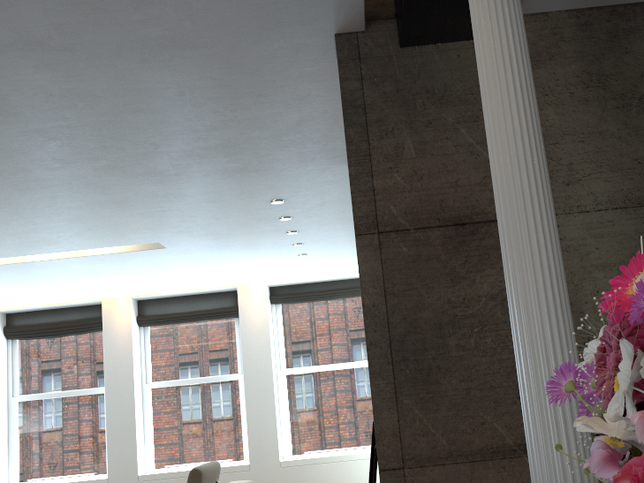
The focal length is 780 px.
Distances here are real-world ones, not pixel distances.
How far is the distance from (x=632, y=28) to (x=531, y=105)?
167cm

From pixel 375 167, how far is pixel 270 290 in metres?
7.49

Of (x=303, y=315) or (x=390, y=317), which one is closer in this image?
(x=390, y=317)

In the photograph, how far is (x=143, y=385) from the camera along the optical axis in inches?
424

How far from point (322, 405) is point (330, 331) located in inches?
39.7

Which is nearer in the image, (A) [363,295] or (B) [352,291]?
(A) [363,295]

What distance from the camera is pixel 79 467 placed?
10608 mm

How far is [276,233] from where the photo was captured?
765cm

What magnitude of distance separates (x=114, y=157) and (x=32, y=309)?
21.5 feet

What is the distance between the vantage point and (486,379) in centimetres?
329

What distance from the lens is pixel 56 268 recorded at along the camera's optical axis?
8355 millimetres

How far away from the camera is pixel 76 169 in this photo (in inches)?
206

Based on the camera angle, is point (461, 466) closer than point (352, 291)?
Yes

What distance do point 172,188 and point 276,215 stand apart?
1.28 meters

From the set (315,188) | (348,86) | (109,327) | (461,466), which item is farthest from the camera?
(109,327)

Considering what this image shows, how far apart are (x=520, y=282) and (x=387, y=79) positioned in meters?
1.71

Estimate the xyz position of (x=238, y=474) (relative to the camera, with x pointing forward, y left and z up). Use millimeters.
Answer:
(10127, 1067, -3004)

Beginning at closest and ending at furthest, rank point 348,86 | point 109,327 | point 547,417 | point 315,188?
point 547,417
point 348,86
point 315,188
point 109,327

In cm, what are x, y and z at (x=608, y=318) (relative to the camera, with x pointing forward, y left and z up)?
(65, -24, -6)

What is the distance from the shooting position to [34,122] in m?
4.40

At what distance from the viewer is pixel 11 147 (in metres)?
4.76

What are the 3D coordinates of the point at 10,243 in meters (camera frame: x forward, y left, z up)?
(7.08, 2.77, -0.02)

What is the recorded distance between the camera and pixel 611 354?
24.5 inches
